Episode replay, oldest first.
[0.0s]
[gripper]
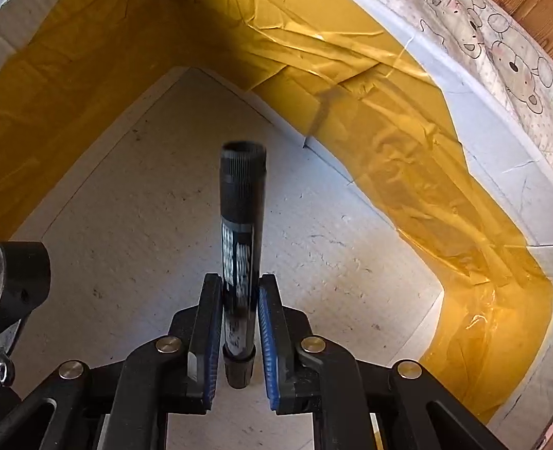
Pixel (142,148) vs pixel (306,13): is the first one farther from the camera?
yep

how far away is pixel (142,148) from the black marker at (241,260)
12.0 centimeters

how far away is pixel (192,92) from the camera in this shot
17.7 centimeters

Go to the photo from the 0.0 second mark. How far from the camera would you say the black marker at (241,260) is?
9.3 centimeters

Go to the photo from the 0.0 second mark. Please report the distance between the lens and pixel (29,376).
15.3 centimeters

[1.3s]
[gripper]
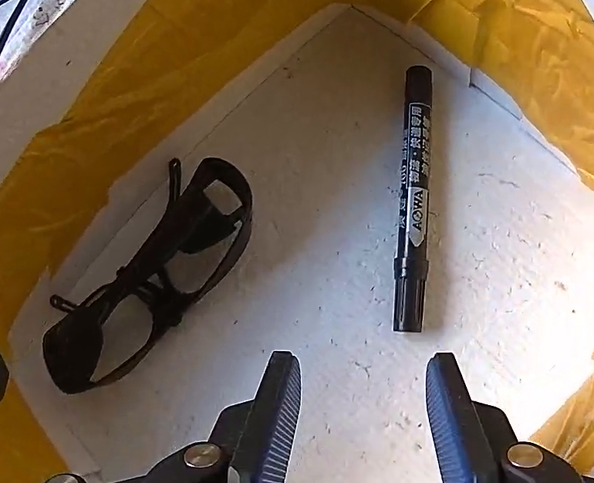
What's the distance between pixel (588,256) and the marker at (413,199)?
9.1 centimeters

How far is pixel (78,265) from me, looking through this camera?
25.1 centimeters

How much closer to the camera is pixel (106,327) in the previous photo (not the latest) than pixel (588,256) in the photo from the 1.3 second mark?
3.4 centimeters

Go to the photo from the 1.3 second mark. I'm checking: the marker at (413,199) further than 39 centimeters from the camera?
nope

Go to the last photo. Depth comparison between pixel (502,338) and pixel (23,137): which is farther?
pixel (502,338)

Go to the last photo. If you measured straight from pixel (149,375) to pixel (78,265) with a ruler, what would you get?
7.4 centimeters

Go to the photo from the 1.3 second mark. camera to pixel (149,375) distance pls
23.7 centimeters

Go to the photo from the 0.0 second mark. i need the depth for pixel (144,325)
16.6 centimeters

